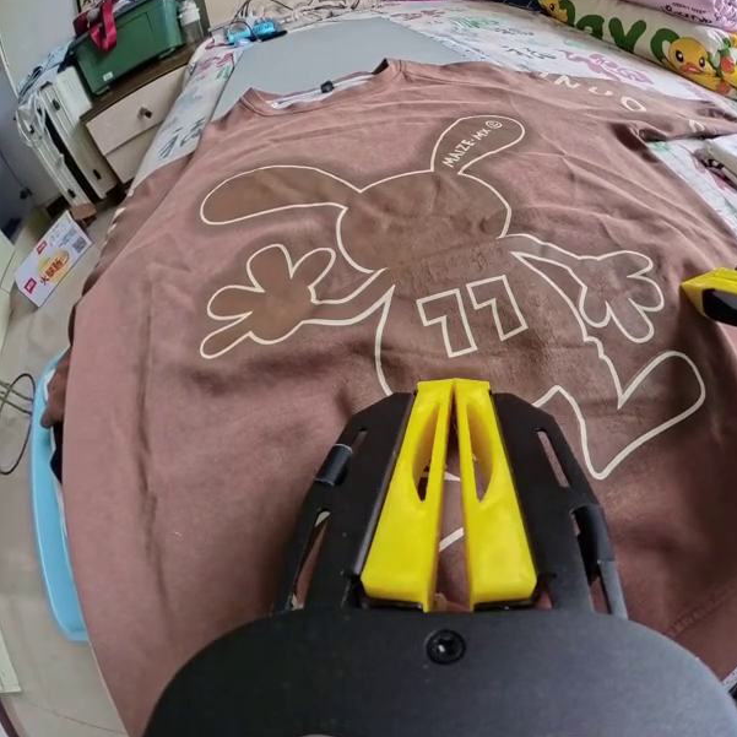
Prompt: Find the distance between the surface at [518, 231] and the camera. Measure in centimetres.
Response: 21.0 cm.

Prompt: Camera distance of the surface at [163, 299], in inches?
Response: 9.6 in.

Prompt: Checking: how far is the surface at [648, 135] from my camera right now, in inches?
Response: 10.3 in.

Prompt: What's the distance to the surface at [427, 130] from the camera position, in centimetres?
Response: 29.0 cm.

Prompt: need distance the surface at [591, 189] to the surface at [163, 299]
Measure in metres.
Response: 0.353 m.

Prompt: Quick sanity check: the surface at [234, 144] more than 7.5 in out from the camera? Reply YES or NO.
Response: YES.

